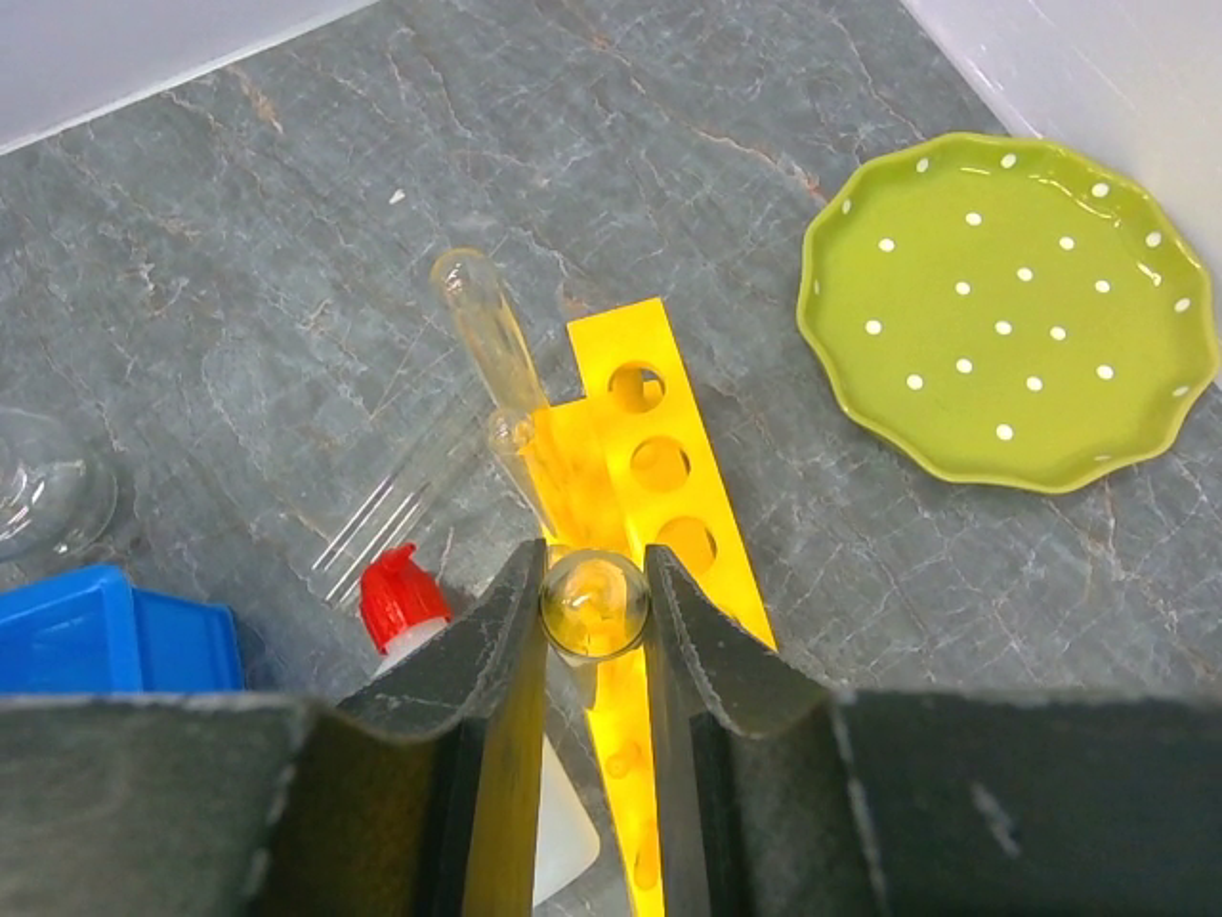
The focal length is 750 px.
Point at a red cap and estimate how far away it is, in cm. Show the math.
Pixel: (401, 597)
Edge pixels: (361, 613), (430, 579)
Size in the image = √((430 - 361)² + (613 - 579)²) = 77 px
Real size ≈ 3.2 cm
Depth = focal length · real size / size in the image = 750 · 3.2 / 77 = 31.2 cm
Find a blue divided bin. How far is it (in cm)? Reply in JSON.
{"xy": [83, 631], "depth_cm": 30.6}
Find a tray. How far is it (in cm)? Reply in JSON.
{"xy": [1007, 316], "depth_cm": 37.1}
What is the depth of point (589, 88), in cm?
44.5
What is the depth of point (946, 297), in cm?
37.6
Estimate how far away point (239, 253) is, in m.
0.424
